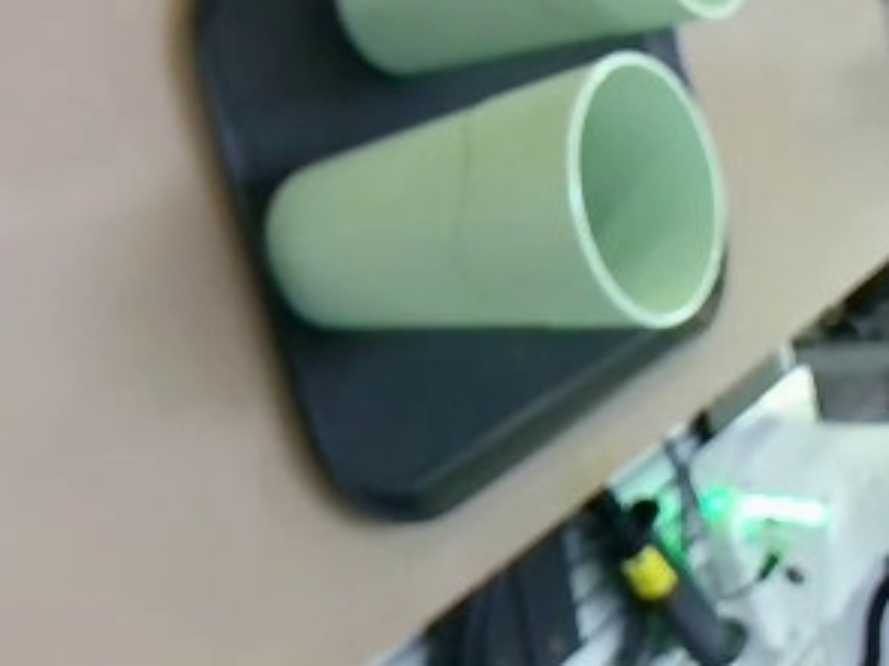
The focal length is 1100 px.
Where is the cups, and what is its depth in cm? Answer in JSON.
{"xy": [507, 209], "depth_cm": 32.2}
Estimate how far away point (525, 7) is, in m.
0.40
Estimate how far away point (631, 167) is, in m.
0.39
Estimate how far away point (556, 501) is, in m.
0.55
